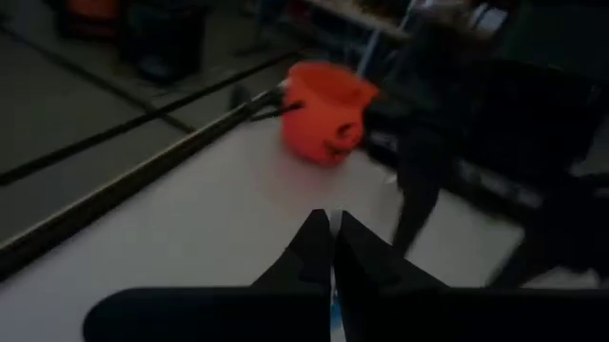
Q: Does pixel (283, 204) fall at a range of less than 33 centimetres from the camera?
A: No
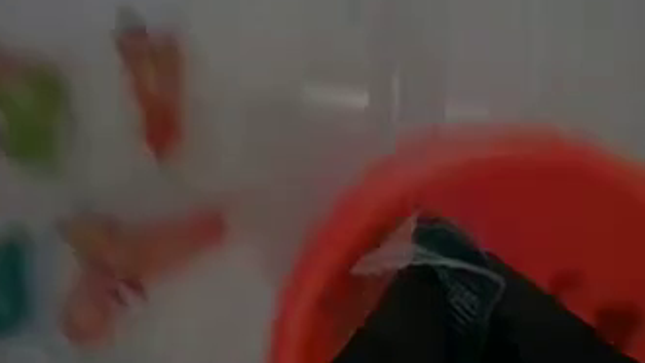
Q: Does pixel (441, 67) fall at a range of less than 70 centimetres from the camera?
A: Yes
